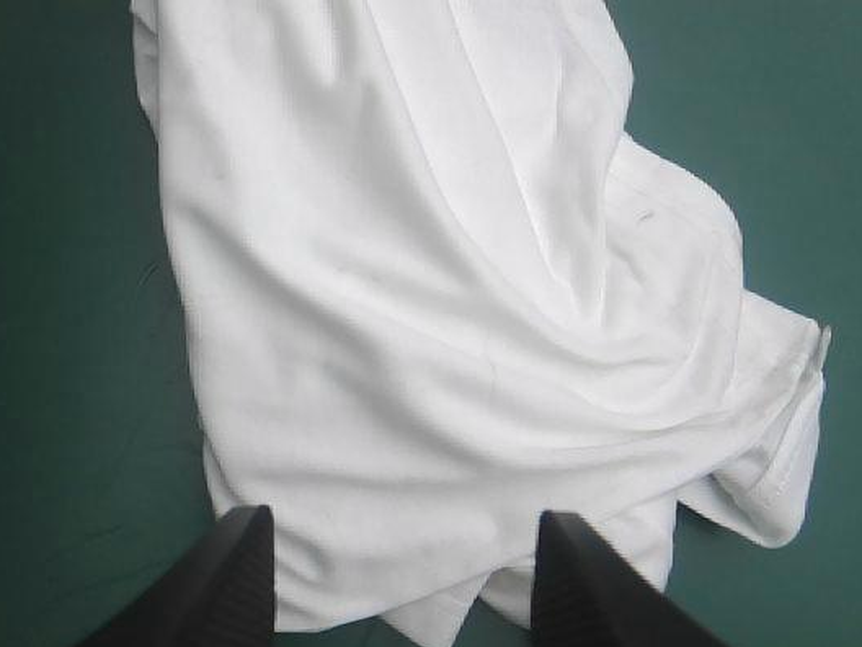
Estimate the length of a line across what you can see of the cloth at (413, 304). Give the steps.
Real size ≈ 23.6 cm
Opposite edges: (188, 345), (739, 247)
Size in pixels = √((739 - 188)² + (345 - 247)²) = 560 px
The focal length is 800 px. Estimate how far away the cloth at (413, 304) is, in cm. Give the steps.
Depth = focal length · real size / size in pixels = 800 · 23.6 / 560 = 33.7 cm
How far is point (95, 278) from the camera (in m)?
0.319
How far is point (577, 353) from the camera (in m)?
0.312
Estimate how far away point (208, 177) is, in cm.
30.6
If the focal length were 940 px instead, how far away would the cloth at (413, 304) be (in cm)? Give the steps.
Depth = focal length · real size / size in pixels = 940 · 23.6 / 560 = 39.6 cm
